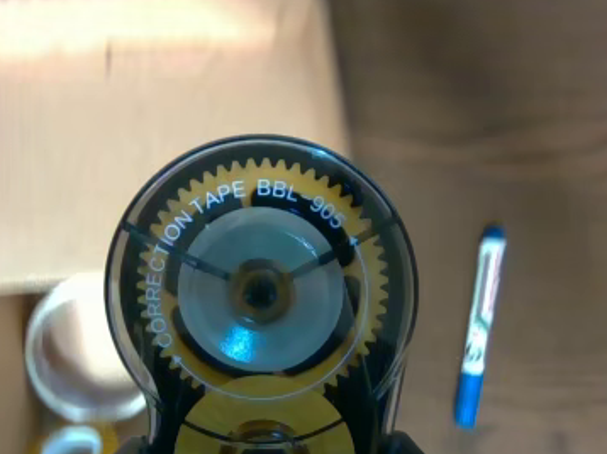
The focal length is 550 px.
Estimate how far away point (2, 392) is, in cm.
30.7
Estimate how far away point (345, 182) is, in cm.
8.6
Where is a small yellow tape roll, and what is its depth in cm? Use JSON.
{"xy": [72, 451], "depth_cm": 32.8}
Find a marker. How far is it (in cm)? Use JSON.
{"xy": [490, 251], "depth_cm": 38.1}
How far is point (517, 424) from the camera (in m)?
0.40
